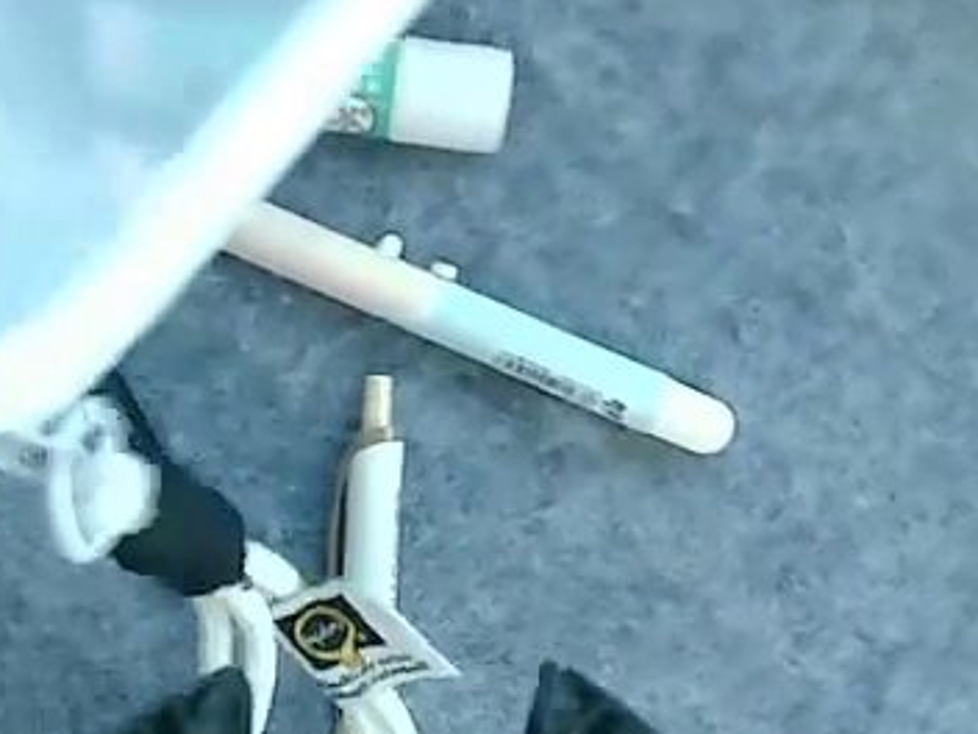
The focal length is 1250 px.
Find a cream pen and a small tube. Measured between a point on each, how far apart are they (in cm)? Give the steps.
Cream pen: at (373, 493), depth ≈ 24.8 cm
Small tube: at (426, 90), depth ≈ 24.0 cm
Gap in the image plane ≈ 7.8 cm
Depth gap = 24.8 - 24.0 = 0.8 cm
Distance = √(gap in the image plane² + depth gap²) = √(7.8² + 0.8²) = 7.8 cm
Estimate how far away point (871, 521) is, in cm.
25.7
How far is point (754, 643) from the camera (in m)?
0.257
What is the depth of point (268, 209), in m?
0.249
